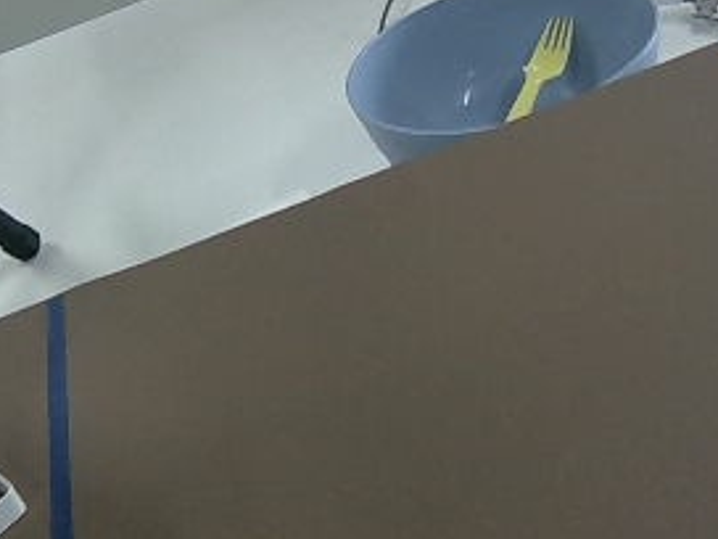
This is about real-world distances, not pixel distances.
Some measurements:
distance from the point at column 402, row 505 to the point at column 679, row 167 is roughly 22.7cm
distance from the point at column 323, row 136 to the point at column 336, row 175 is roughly 6.2cm
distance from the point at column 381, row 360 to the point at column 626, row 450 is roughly 12.4cm
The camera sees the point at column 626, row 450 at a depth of 46.3cm.
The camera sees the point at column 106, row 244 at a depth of 90.3cm.
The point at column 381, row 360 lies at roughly 54.4cm from the camera.
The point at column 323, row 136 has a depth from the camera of 93.9cm.
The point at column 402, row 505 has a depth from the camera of 47.4cm.
